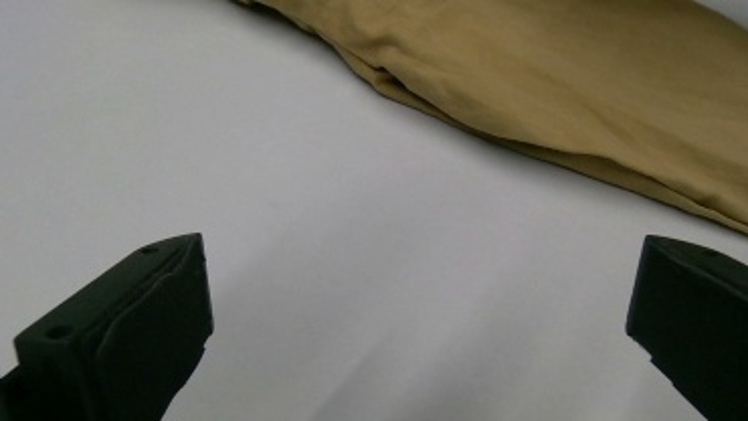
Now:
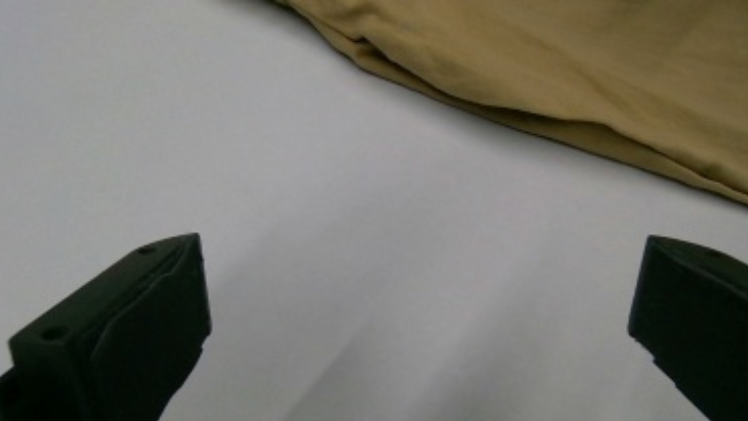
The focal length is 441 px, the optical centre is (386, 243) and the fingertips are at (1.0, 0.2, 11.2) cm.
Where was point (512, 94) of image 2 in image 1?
[523, 128]
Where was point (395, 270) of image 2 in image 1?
[404, 281]
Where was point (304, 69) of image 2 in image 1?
[326, 93]
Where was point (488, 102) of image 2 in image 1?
[500, 134]
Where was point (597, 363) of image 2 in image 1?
[595, 368]
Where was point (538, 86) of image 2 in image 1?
[548, 118]
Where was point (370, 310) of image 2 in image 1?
[374, 315]
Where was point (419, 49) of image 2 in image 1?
[436, 83]
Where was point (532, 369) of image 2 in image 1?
[535, 375]
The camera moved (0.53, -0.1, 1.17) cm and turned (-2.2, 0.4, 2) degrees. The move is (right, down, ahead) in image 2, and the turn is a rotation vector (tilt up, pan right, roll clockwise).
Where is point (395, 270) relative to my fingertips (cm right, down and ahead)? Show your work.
Same point in image 1: (404, 281)
Lens distortion: small
Without the rotation = (404, 281) rotated by (2.2, -0.4, -2) degrees = (402, 263)
Disparity in x = 402 − 395 = 7 px, too small to triangulate
Depth ≈ 15.3 cm
Right of the camera = (x − centre x) × depth / focal length = (395 − 386) × 15.3 / 441 = 0.3 cm
Down from the camera = (y − centre y) × depth / focal length = (270 − 243) × 15.3 / 441 = 0.9 cm
From the fingertips = (right, down, depth) − fingertips = (0.3, 0.9, 15.3) − (1.0, 0.2, 11.2) = (-0.7, 0.7, 4.1) cm
Between the fingers? no
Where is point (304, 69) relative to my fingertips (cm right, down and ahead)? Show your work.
Same point in image 1: (326, 93)
Lens distortion: small, but the point shifts too little to triangulate reliably
Depth ≈ 20.5 cm
Right of the camera = (x − centre x) × depth / focal length = (304 − 386) × 20.5 / 441 = -3.8 cm
Down from the camera = (y − centre y) × depth / focal length = (69 − 243) × 20.5 / 441 = -8.1 cm
From the fingertips = (right, down, depth) − fingertips = (-3.8, -8.1, 20.5) − (1.0, 0.2, 11.2) = (-4.8, -8.3, 9.3) cm
Between the fingers? no
